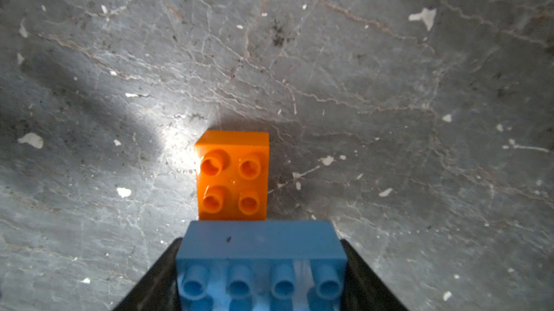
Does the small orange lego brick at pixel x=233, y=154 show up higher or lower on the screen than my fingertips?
higher
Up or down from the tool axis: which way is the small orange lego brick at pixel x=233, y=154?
up
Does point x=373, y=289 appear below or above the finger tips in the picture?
below
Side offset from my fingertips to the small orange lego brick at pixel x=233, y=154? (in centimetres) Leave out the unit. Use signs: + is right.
-1.4
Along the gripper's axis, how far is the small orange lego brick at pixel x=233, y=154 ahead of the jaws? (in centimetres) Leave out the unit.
1.3
